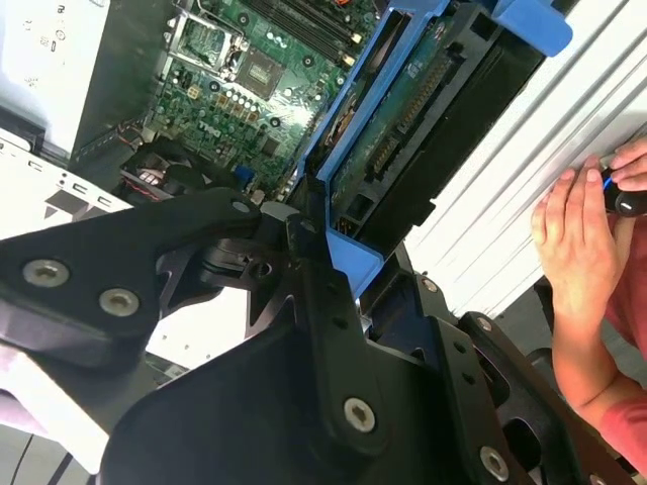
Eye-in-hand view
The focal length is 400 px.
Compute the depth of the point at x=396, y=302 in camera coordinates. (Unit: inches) 5.2 in
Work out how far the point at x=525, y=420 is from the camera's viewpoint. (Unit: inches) 3.9 in
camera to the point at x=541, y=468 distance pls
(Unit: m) 0.089 m
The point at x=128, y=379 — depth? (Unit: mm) 69 mm
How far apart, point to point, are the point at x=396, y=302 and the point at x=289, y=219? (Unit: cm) 4.5 cm
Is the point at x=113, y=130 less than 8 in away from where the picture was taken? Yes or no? No
